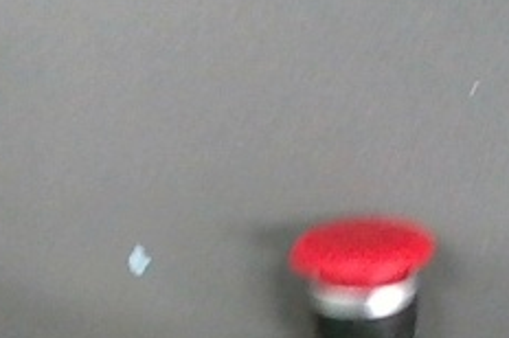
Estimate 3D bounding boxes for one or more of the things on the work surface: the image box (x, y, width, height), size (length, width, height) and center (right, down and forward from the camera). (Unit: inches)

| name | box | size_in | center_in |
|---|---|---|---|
| red emergency stop button | [290, 217, 147, 73] | [1.5, 0.5, 1.3] | [1.2, 0.9, 9.2] |

